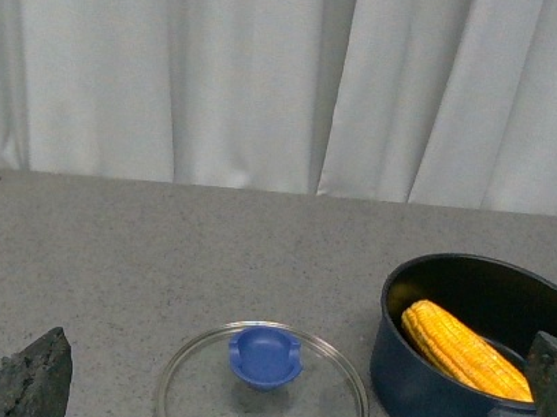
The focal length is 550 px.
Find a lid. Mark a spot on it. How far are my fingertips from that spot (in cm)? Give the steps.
Where the fingertips would meet: pixel (299, 348), depth ≈ 10.2 cm
Lid: pixel (262, 405), depth ≈ 44.0 cm
Ahead = object depth − fingertip depth = 44.0 − 10.2 = 33.8 cm
Right of the fingertips ≈ 0.4 cm
Down from the fingertips ≈ 10.7 cm
Straight-line distance = √(ahead² + right² + down²) = √(33.8² + 0.4² + 10.7²) = 35.5 cm
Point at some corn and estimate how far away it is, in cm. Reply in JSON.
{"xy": [441, 337], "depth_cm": 43.3}
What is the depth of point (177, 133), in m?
0.726
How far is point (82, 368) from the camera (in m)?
0.464
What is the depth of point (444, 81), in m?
0.656
